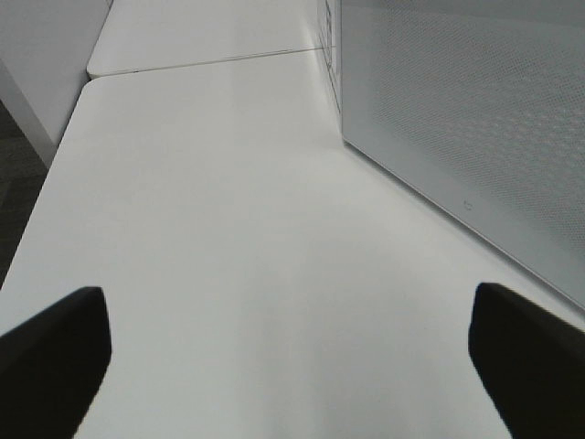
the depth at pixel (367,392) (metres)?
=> The camera is 0.345 m from pixel (367,392).
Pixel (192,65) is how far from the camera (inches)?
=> Estimated at 27.5 in.
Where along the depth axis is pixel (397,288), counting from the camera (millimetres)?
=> Depth: 403 mm.
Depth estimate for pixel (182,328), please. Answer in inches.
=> Looks like 15.6 in.
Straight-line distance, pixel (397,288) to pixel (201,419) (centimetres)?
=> Around 19.3 cm.
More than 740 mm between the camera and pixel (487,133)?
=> No
